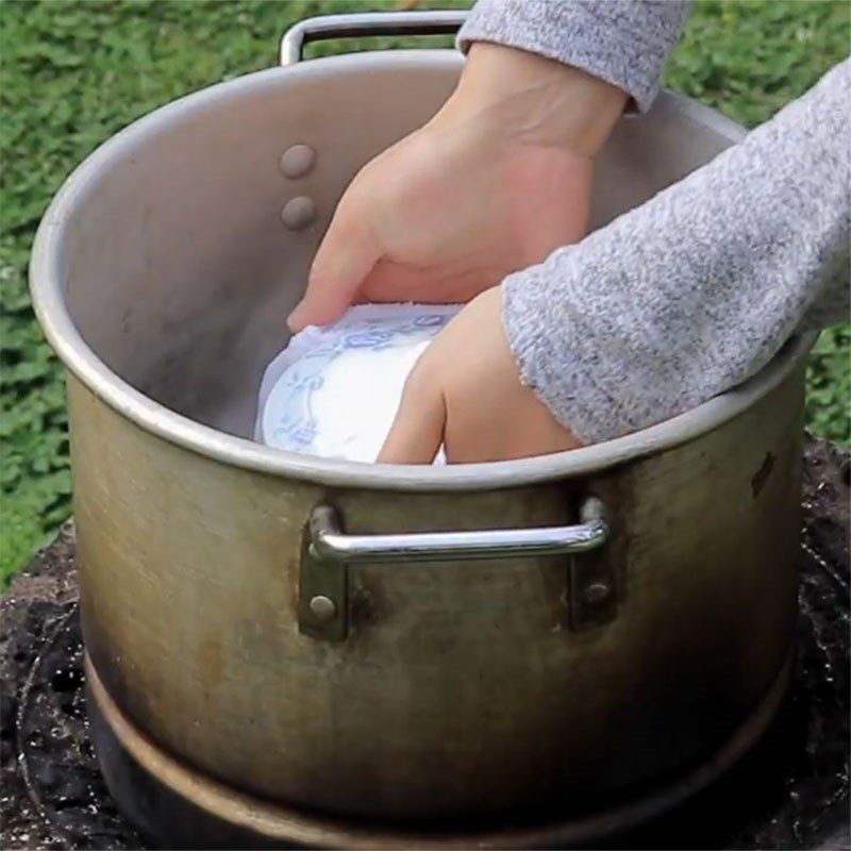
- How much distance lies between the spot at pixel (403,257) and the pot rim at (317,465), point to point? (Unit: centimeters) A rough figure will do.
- Approximately 35 cm
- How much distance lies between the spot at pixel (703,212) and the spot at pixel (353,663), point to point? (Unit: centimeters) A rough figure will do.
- Approximately 26 cm
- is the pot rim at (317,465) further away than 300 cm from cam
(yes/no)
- No
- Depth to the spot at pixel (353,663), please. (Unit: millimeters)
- Approximately 1244 mm
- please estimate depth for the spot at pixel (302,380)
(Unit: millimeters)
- Approximately 1480 mm
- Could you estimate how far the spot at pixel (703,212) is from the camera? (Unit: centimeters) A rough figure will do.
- Approximately 121 cm
